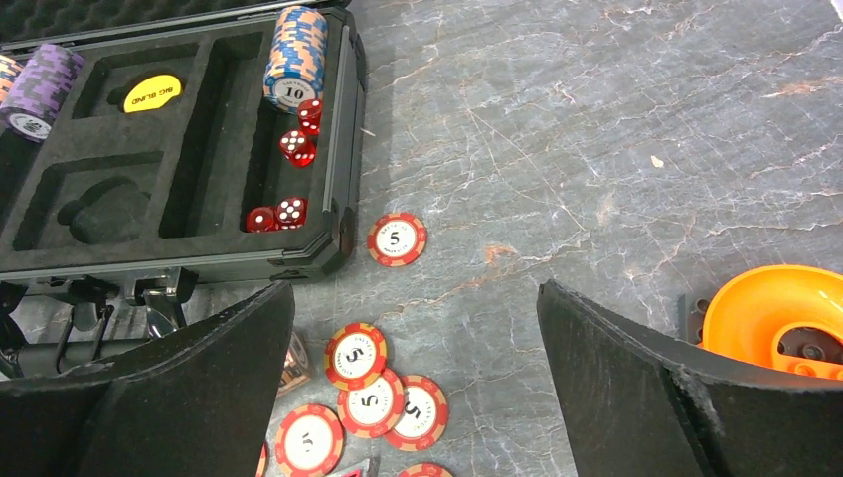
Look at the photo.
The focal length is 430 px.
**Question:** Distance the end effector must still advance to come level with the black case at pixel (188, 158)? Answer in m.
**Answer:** 0.142 m

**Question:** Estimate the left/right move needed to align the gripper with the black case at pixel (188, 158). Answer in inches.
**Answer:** 6.0 in left

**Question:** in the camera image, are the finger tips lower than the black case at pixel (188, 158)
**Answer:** yes

